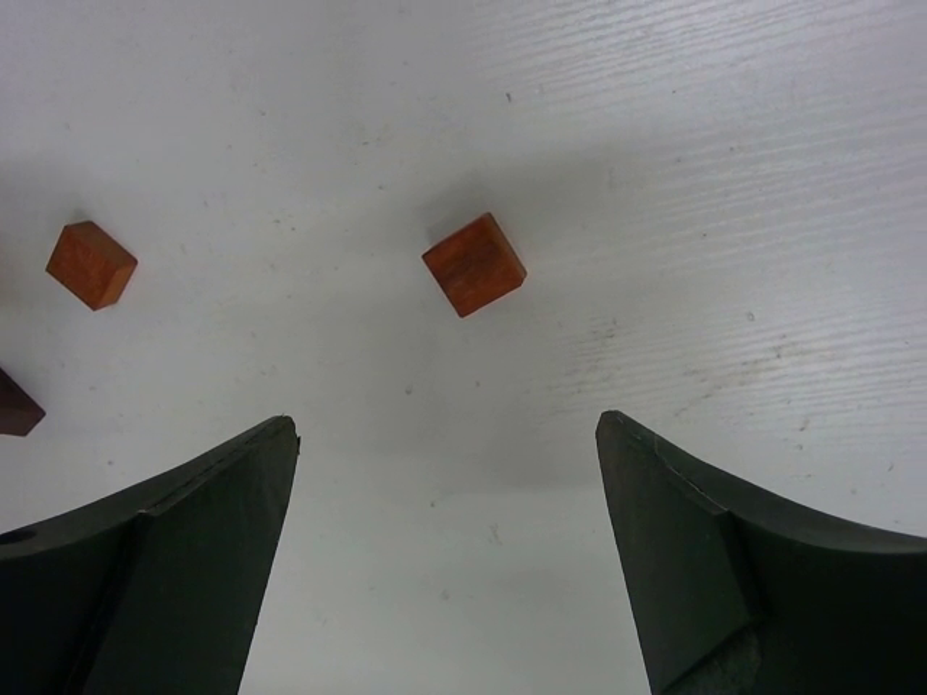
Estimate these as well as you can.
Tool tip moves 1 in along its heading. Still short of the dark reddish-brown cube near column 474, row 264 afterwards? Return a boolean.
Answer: true
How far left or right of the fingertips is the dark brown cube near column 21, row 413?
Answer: left: 24.4 cm
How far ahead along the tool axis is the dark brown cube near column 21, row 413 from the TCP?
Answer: 9.7 cm
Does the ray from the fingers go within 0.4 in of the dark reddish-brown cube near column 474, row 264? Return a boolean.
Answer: false
